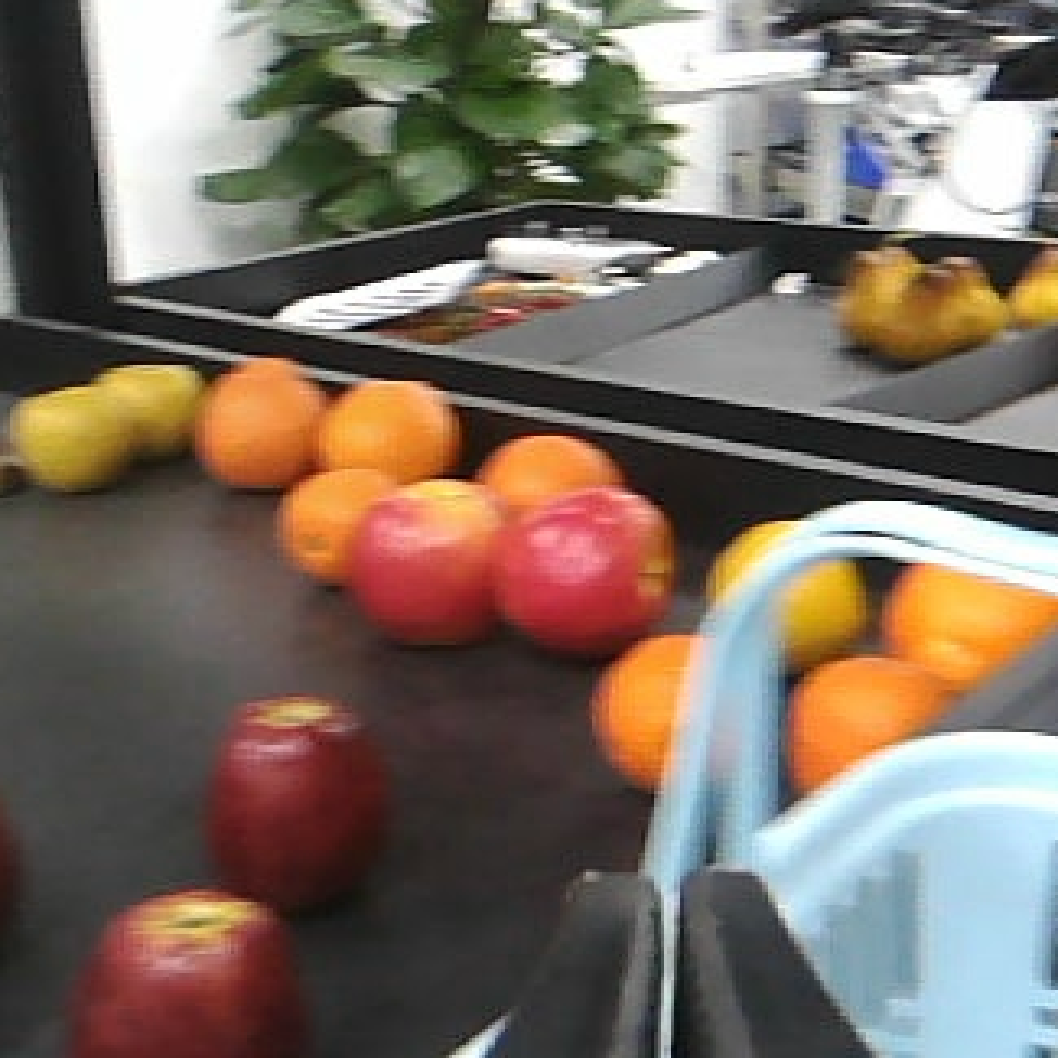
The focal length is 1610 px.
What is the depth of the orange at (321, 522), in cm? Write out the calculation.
Real size: about 6.6 cm
Edges: (299, 564), (351, 470)
Apparent size = sqrt((351 - 299)^2 + (564 - 470)^2) = 107 px
Distance = focal length * real size / apparent size = 1610 * 6.6 / 107 = 99.3 cm
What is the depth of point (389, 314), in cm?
159.7
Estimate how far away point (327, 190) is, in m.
2.920
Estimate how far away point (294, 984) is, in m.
0.514
